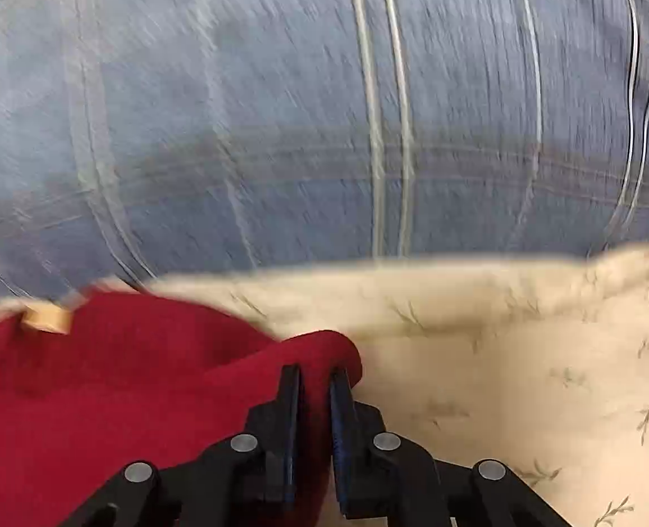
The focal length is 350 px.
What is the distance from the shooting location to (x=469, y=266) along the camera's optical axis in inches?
7.29

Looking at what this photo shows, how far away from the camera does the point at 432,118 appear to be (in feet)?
0.479

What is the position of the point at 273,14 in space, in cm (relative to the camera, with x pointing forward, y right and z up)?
(12.6, -2.2, 11.4)

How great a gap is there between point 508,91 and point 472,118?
0.024m

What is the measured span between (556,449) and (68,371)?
0.798 feet

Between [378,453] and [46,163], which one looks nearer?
[378,453]

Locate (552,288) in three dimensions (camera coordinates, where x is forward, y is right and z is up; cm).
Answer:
(16.9, 13.3, -1.2)

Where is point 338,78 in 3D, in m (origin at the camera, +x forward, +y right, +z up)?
(0.140, 0.007, 0.084)

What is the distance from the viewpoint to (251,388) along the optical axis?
11.9 centimetres

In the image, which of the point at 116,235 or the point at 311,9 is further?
the point at 116,235

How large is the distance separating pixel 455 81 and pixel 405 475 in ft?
0.508

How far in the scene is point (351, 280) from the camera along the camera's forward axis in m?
0.189

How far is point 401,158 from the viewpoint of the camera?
0.519 feet

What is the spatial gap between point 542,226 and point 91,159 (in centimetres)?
26.3

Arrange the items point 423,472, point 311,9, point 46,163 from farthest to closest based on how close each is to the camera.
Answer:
point 46,163, point 311,9, point 423,472

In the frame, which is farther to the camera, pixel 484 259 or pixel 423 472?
pixel 484 259

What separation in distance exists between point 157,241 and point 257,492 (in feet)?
0.544

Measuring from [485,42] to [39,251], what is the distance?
0.307 meters

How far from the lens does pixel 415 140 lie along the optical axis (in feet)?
0.501

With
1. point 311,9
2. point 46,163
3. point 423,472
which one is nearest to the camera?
point 423,472

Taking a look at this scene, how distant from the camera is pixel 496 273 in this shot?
18.0cm

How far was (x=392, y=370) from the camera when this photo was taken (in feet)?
0.496

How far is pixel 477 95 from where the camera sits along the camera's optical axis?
137 millimetres
